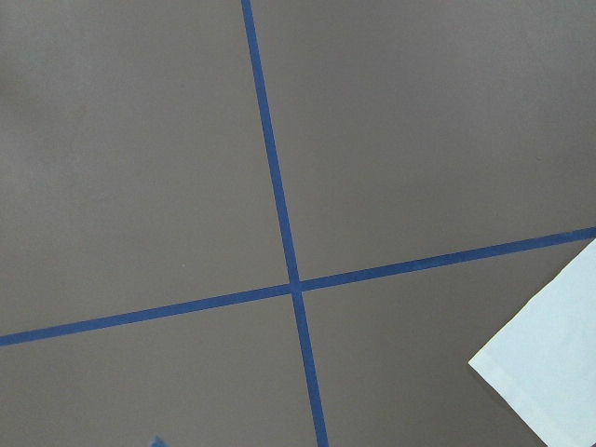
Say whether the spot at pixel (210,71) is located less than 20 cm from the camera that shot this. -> Nope
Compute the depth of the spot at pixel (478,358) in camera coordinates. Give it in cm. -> 39.6 cm
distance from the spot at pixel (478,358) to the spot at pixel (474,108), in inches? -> 9.6 in
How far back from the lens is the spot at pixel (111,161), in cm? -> 45.4 cm
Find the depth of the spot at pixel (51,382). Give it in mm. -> 420 mm
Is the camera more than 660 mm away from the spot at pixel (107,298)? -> Nope
